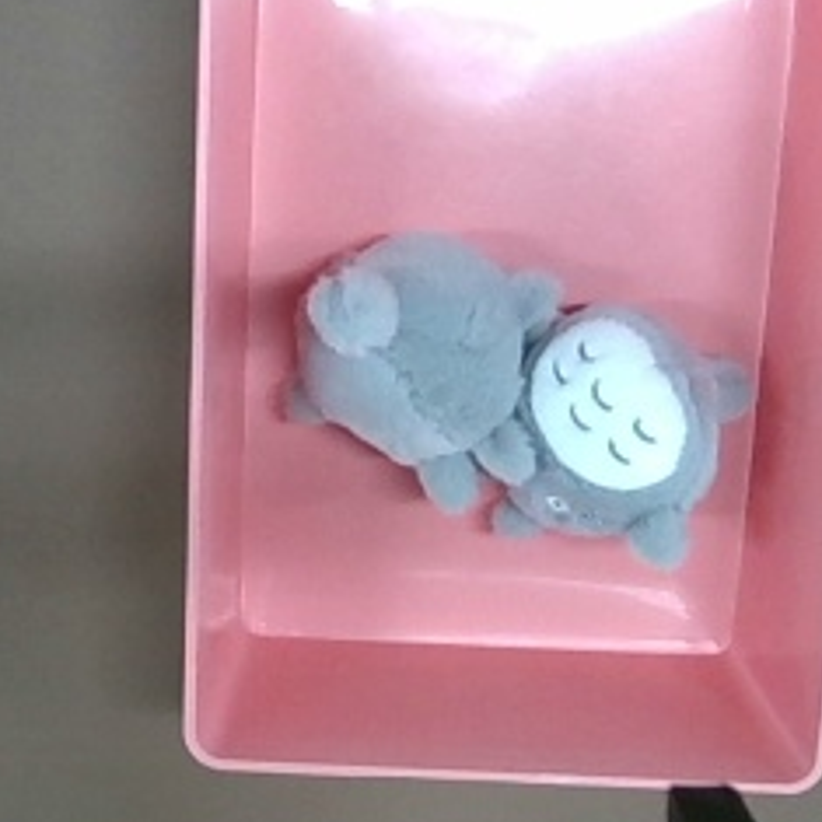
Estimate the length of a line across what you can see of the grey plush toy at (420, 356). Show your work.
Physical size: about 8.9 cm
Endpoints: (405, 462), (439, 234)
Apparent size = sqrt((439 - 405)^2 + (462 - 234)^2) = 231 px
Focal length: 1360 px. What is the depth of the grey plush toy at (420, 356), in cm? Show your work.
Depth = focal length * physical size / apparent size = 1360 * 8.9 / 231 = 52.4 cm
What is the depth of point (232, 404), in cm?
55.6
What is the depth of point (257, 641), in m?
0.595
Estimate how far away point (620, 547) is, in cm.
59.1
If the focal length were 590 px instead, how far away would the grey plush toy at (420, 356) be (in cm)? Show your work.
Depth = focal length * physical size / apparent size = 590 * 8.9 / 231 = 22.7 cm
